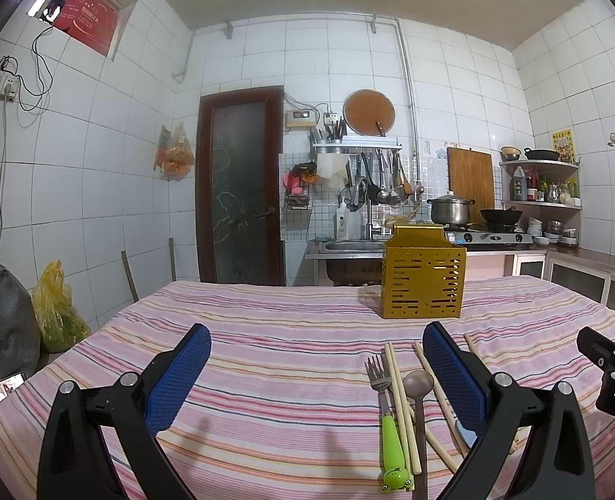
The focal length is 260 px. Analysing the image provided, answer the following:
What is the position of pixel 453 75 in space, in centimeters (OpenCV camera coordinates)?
(118.5, -144.7, 151.4)

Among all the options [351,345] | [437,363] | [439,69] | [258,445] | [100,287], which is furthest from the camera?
[439,69]

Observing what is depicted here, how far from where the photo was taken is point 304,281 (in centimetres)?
177.2

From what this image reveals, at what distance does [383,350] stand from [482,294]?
32.9 centimetres

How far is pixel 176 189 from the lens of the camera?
5.667ft

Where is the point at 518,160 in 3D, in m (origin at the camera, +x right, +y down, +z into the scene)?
(1.659, -0.721, 1.441)

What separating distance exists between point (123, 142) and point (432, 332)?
5.545 feet

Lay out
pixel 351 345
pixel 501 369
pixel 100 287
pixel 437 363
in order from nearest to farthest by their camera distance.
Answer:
pixel 437 363 → pixel 501 369 → pixel 351 345 → pixel 100 287

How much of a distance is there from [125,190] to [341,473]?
1642mm

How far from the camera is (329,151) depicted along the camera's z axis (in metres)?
1.569

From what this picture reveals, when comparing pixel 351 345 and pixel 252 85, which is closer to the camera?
pixel 351 345

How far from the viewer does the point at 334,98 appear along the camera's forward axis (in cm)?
158.8

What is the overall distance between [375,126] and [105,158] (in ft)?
5.580

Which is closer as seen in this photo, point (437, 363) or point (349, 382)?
point (437, 363)

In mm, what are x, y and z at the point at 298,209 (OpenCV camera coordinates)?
(-53, -246, 1564)

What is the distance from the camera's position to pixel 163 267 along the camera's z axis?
5.464ft

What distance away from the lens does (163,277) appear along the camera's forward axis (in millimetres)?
1651

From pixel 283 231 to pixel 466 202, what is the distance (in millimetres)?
1181

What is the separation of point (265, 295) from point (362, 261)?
29.42 inches

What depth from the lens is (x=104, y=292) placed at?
3.419ft

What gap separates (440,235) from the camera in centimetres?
46.6

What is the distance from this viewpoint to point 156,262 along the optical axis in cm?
157.3
